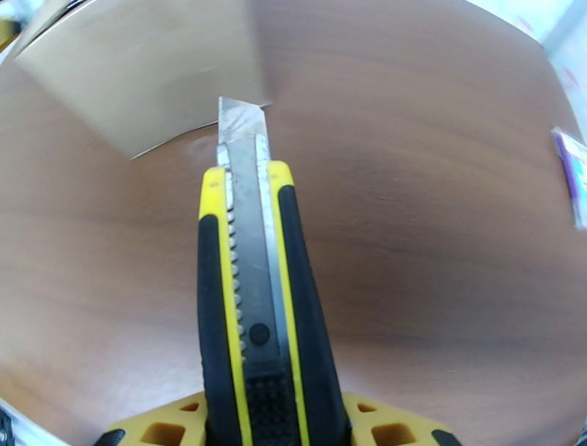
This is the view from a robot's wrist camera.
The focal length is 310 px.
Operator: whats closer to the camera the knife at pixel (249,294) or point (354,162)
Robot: the knife at pixel (249,294)
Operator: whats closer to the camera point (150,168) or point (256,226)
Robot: point (256,226)
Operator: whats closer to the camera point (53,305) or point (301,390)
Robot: point (301,390)
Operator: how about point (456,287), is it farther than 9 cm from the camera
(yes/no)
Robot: yes
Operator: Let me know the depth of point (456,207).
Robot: about 23.5 cm
